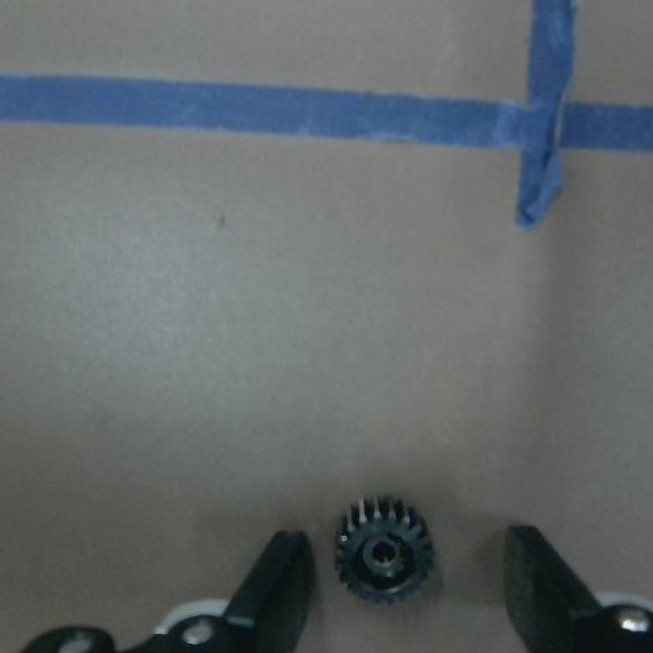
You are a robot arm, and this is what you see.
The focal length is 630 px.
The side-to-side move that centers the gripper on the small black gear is 0.005 meters to the left.
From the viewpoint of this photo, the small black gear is 0.144 meters away.
